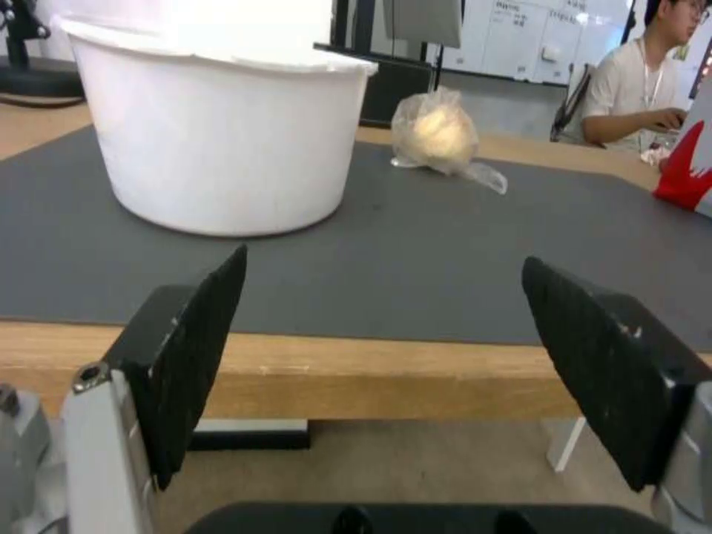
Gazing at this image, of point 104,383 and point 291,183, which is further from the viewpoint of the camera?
point 291,183

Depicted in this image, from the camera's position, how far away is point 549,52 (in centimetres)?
276.5

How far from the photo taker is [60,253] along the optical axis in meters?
0.204

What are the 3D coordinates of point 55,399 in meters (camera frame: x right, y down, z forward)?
(-0.131, 0.043, 0.154)

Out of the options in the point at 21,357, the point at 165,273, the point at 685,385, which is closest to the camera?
the point at 685,385

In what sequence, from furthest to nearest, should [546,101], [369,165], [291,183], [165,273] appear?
[546,101]
[369,165]
[291,183]
[165,273]

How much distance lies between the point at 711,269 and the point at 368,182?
31.8 centimetres

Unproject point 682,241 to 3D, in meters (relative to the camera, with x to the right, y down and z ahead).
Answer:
(0.344, -0.022, 0.374)

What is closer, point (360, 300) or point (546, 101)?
point (360, 300)

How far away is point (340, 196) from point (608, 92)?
2.121 meters

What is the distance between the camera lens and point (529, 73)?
2792mm

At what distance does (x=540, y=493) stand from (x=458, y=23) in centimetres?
144.6

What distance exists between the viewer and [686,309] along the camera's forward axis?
252mm

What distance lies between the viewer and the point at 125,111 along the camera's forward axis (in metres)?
0.204

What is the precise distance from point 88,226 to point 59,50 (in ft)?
2.176

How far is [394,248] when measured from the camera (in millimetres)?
273

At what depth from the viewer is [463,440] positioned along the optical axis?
46.65 inches

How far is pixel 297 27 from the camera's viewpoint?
72.3cm

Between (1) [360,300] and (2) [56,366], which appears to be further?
(1) [360,300]

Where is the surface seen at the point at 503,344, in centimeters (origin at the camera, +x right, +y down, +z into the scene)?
(8.2, 3.2, 20.0)

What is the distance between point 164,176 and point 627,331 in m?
0.230

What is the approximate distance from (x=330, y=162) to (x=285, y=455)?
0.925 metres

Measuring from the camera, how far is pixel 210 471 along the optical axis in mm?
967
